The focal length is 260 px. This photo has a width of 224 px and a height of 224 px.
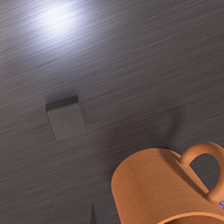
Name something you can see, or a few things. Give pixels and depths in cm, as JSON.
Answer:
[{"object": "mug", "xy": [175, 194], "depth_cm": 22.1}]

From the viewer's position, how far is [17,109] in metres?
0.23

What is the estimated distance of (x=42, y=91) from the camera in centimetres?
22.5

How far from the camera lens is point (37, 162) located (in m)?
0.26

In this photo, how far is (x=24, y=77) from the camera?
0.708 feet

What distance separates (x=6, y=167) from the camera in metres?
0.25

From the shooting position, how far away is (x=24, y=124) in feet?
0.77

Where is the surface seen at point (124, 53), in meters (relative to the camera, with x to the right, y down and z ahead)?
(0.009, -0.051, 0.226)

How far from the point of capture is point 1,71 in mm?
209

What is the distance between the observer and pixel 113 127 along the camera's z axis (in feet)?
0.84
